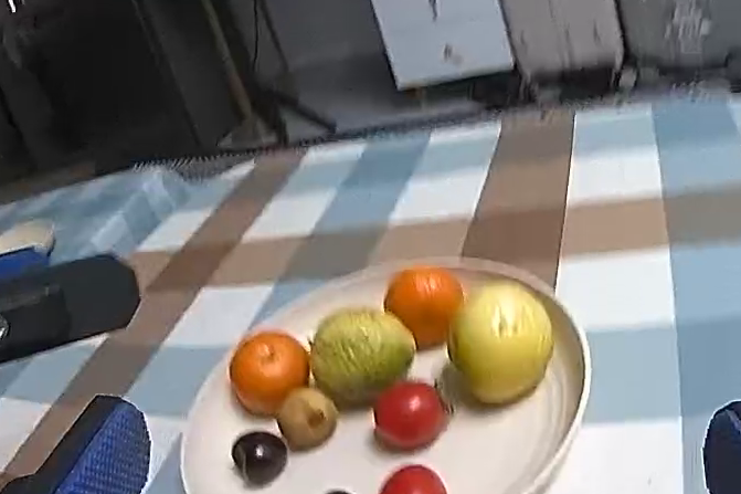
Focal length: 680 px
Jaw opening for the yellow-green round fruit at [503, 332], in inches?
1.8 in
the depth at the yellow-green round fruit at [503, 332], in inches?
11.3 in
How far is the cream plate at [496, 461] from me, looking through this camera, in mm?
277 mm
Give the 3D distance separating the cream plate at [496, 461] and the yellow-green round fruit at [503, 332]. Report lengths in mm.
56 mm
